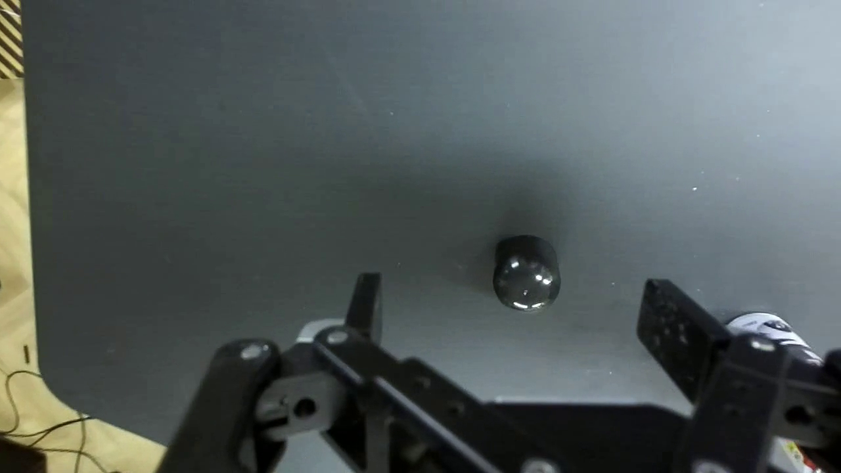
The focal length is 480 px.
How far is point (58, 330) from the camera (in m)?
0.549
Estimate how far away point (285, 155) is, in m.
0.416
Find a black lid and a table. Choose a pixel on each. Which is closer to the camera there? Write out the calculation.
Black lid: pixel (527, 274), depth ≈ 35.8 cm
Table: pixel (230, 150), depth ≈ 42.5 cm
Depths: 35.8 < 42.5
Answer: black lid
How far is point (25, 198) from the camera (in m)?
1.444
